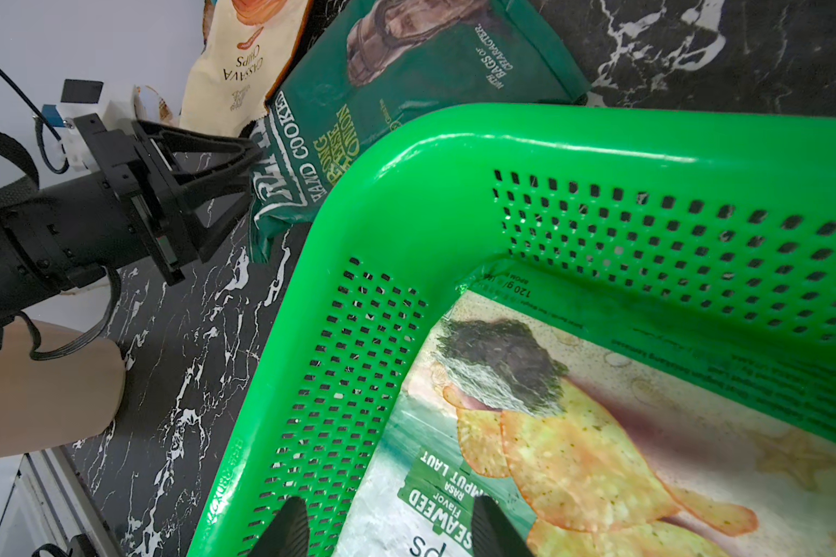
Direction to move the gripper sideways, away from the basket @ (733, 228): left.
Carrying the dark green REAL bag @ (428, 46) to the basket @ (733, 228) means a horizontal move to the right in the frame.
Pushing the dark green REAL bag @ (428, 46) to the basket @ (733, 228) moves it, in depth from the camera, closer
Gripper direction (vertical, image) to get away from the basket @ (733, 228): down.
